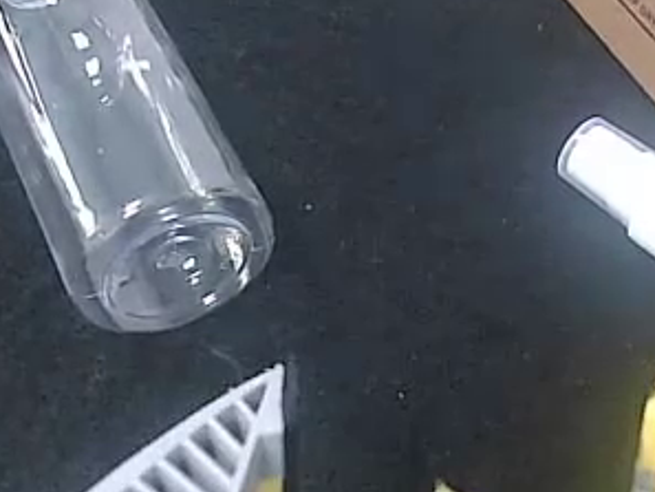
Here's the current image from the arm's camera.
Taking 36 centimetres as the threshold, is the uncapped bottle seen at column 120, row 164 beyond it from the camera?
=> No
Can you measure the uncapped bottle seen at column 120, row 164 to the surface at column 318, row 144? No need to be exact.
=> 7 centimetres
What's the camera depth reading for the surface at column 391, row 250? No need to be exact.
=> 24 centimetres
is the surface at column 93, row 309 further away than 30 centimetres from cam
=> No
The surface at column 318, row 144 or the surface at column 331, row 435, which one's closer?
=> The surface at column 331, row 435
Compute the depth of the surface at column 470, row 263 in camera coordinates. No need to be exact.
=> 23 centimetres
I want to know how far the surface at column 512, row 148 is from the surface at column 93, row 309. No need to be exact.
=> 11 centimetres
